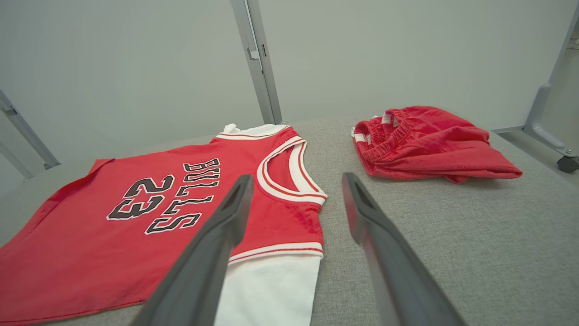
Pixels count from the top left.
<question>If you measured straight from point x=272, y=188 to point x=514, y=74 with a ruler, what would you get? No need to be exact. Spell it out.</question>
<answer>Nine hundred thirty-one millimetres</answer>
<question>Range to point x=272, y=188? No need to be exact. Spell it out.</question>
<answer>Two hundred eighty-five millimetres</answer>
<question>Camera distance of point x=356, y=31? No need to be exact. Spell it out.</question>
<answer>Six hundred forty-nine millimetres</answer>
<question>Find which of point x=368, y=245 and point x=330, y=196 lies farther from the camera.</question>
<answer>Point x=330, y=196</answer>
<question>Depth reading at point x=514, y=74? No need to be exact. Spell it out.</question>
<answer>Seven hundred millimetres</answer>
